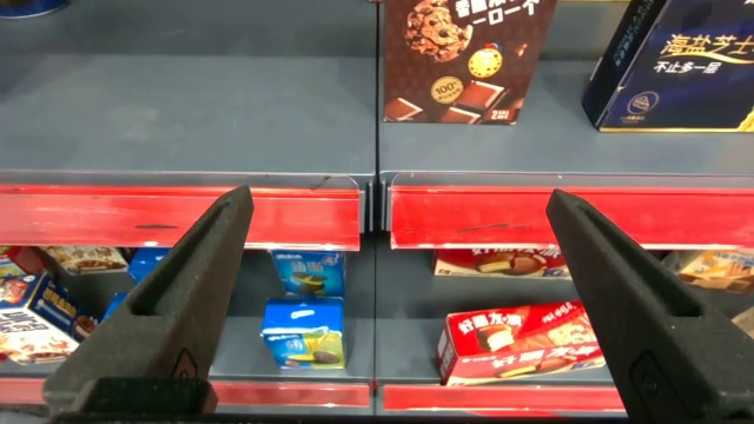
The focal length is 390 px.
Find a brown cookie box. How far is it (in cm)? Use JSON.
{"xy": [464, 59], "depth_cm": 23.3}
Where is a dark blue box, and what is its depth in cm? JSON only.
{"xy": [676, 65], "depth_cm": 22.8}
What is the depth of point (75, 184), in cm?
23.7
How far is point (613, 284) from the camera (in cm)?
9.0
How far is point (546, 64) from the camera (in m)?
0.315
